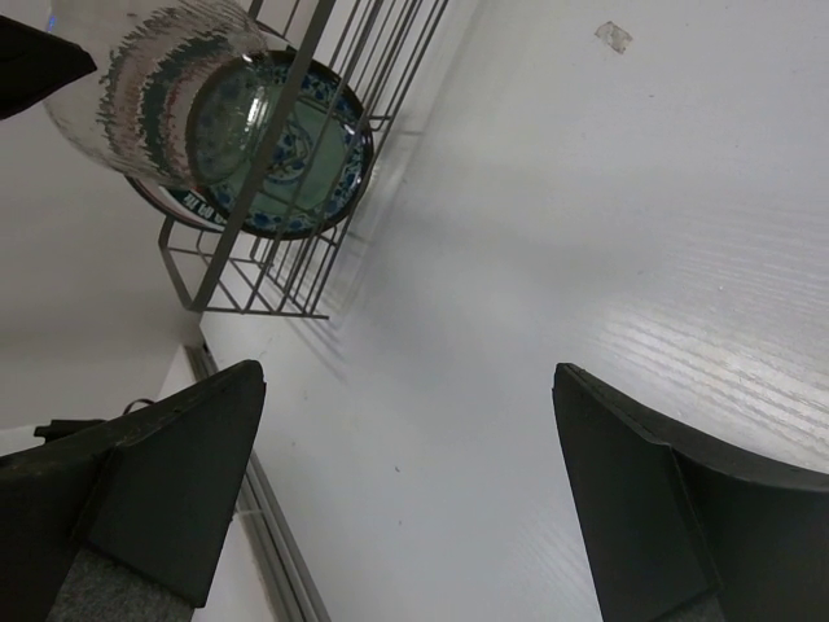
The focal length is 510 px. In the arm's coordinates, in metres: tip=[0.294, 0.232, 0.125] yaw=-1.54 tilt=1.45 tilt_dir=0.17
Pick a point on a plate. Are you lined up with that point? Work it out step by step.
Plate: pixel (268, 219)
Going straight down, the gripper lands at: (609, 437)
Gap right in the image ~ -0.234 m
Gap up in the image ~ 0.217 m
Image right, in the arm's axes = (cos(yaw), sin(yaw)) = (cos(-1.54), sin(-1.54)) = (0.031, -1.000)
Image up, in the arm's axes = (-sin(yaw), cos(yaw)) = (1.000, 0.031)
Move = gap right * image right + gap up * image up = -0.234 * (0.031, -1.000) + 0.217 * (1.000, 0.031) = (0.210, 0.241) m
New position = tip + move = (0.294, 0.232) + (0.210, 0.241) = (0.504, 0.473) m
Length of the move = sqrt(0.210**2 + 0.241**2) = 0.320 m
Lined up (within 0.02 m)? 0.320 >= 0.02, so no
